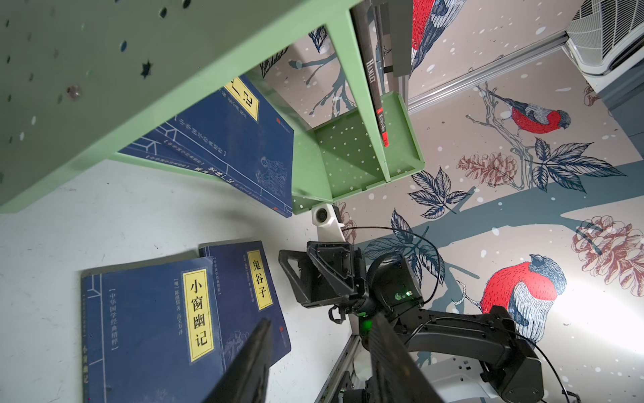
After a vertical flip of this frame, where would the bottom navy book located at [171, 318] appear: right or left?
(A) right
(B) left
B

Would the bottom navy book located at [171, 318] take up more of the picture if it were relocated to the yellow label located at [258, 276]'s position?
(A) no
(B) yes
A

